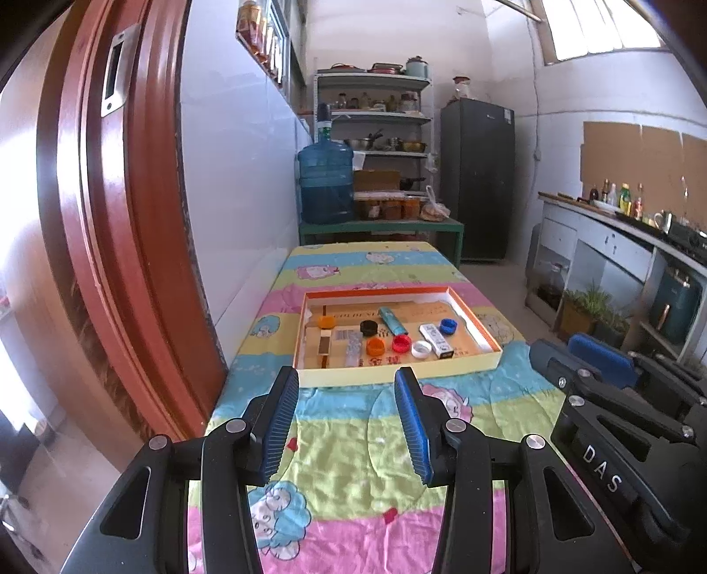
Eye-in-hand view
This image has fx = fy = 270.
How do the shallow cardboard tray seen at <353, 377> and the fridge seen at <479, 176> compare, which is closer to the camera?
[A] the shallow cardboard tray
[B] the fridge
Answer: A
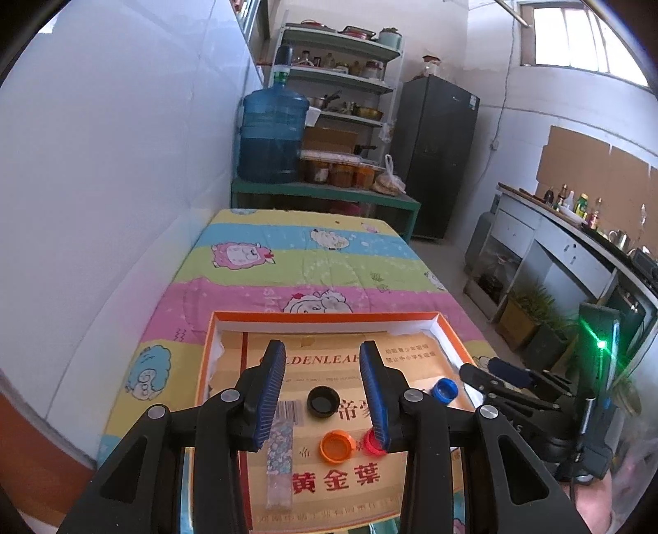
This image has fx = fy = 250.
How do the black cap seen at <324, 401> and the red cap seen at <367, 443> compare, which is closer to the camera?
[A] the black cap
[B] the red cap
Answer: B
